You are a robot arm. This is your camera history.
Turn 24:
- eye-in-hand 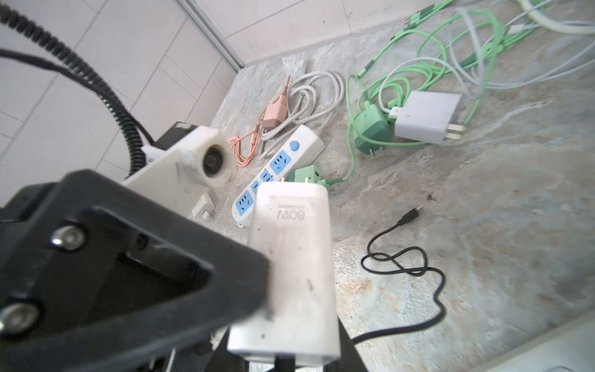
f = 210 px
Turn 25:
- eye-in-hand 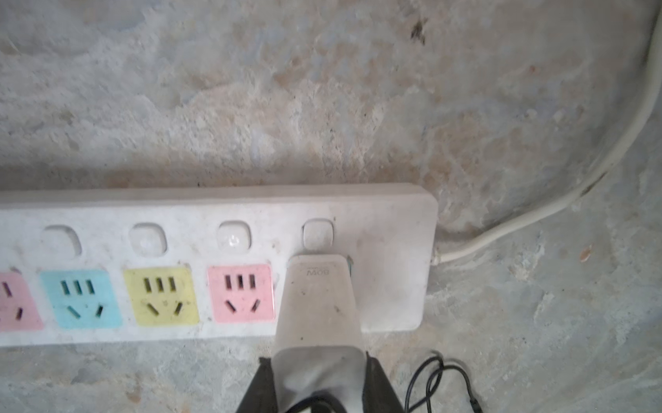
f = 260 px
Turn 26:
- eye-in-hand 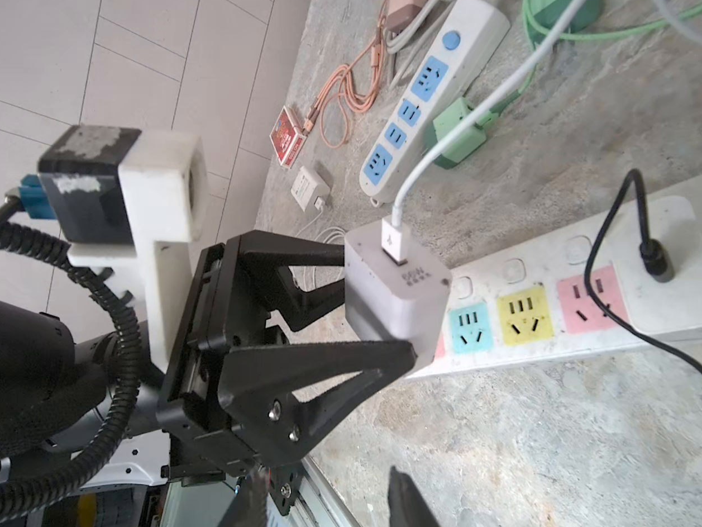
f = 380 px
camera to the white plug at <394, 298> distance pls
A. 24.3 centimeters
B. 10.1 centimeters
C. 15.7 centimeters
C
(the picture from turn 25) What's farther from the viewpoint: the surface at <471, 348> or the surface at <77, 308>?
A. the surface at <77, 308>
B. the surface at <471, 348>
B
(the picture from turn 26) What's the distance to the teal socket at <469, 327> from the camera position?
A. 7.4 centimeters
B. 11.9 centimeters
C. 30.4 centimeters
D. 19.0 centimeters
C
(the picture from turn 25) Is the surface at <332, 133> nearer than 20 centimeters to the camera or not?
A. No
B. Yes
B
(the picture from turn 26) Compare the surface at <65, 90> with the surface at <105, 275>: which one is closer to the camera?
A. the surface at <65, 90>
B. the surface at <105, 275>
B
